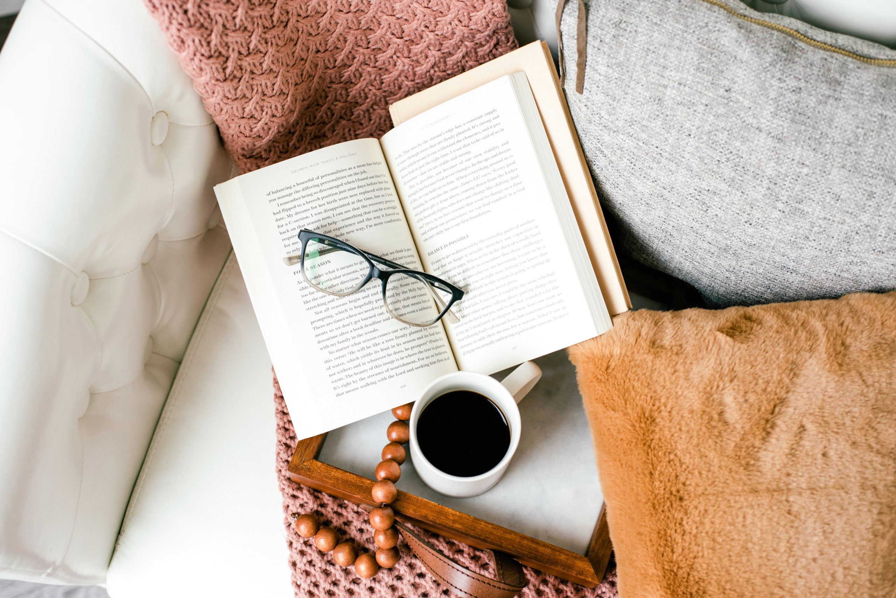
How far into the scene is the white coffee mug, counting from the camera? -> 0.47m
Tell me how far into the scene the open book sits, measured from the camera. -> 0.50m
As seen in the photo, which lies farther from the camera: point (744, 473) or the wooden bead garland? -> the wooden bead garland
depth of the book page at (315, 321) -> 0.48m
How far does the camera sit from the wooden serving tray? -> 0.48m
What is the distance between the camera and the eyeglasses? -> 0.49m
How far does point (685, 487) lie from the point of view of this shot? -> 0.42m
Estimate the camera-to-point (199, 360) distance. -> 0.59m
